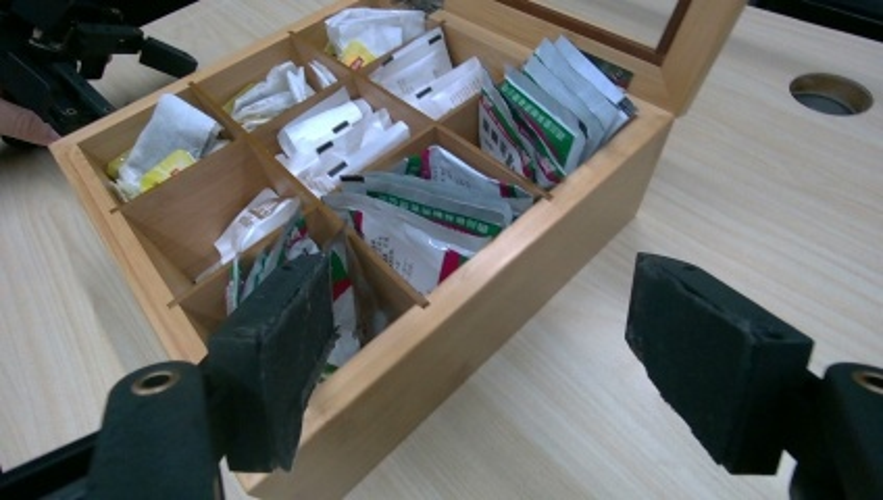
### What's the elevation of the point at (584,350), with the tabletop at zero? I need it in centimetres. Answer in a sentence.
Its height is 0.0 cm.

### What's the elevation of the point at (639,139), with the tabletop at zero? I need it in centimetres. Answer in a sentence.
Its height is 7.4 cm.

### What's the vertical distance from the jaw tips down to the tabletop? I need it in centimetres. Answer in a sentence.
I'd estimate 12.2 cm.

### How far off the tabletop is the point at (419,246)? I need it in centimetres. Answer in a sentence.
Its height is 6.3 cm.

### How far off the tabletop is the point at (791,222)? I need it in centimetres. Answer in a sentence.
It's 0.0 cm up.

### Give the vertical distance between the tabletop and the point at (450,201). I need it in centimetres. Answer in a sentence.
It's 7.9 cm up.

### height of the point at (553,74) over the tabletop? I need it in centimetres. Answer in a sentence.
Its height is 8.6 cm.

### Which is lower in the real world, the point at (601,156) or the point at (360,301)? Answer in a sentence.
The point at (360,301) is lower.

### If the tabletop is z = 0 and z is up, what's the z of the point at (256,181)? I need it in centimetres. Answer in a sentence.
It's 4.7 cm up.

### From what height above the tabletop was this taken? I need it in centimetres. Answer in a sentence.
It's 21.8 cm up.

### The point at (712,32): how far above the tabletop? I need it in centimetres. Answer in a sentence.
It's 10.7 cm up.

